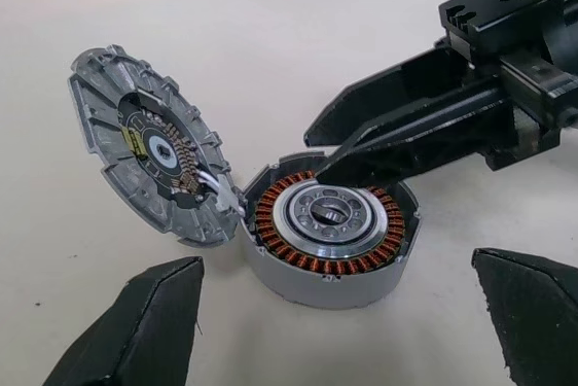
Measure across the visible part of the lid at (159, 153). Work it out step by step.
Real size ~ 7.4 cm
Edge pixels: (82, 53), (227, 241)
Apparent size = sqrt((227 - 82)**2 + (241 - 53)**2) = 237 px
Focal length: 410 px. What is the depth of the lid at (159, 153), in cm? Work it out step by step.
Distance = focal length * real size / apparent size = 410 * 7.4 / 237 = 12.8 cm
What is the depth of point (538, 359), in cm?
8.0
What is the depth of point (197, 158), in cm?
15.5
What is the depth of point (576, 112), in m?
0.115
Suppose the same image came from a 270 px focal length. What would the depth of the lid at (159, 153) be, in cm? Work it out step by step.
Distance = focal length * real size / apparent size = 270 * 7.4 / 237 = 8.4 cm
